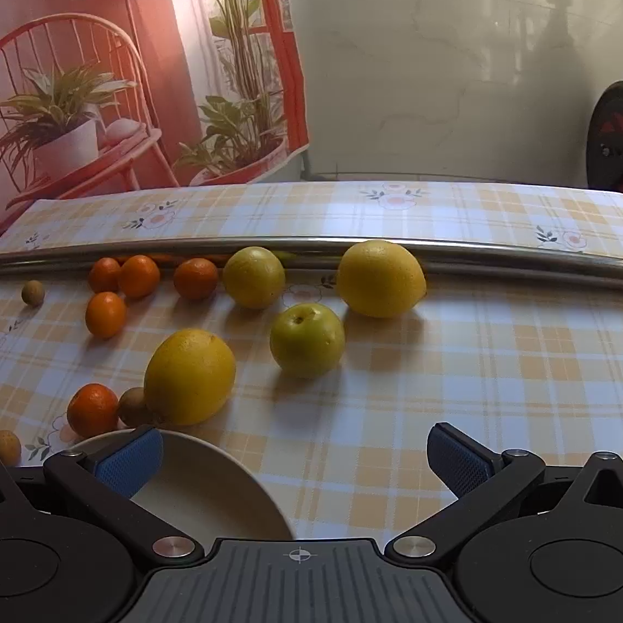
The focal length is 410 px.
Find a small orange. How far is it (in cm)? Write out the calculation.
Position in the image: (196, 278)
Edges: (195, 258), (195, 299)
Apparent size = 299 - 258 = 41 px
Real size ≈ 3.4 cm
Depth = focal length · real size / apparent size = 410 · 3.4 / 41 = 34.0 cm
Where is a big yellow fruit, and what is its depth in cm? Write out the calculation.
Position in the image: (190, 372)
Edges: (160, 415), (220, 338)
Apparent size = √((220 - 160)² + (415 - 338)²) = 98 px
Real size ≈ 5.9 cm
Depth = focal length · real size / apparent size = 410 · 5.9 / 98 = 24.7 cm
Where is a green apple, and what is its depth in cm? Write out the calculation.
Position in the image: (306, 332)
Edges: (307, 303), (307, 378)
Apparent size = 378 - 303 = 75 px
Real size ≈ 4.6 cm
Depth = focal length · real size / apparent size = 410 · 4.6 / 75 = 25.1 cm
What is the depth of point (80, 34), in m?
0.543
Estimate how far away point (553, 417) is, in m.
0.218
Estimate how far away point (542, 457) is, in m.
0.203
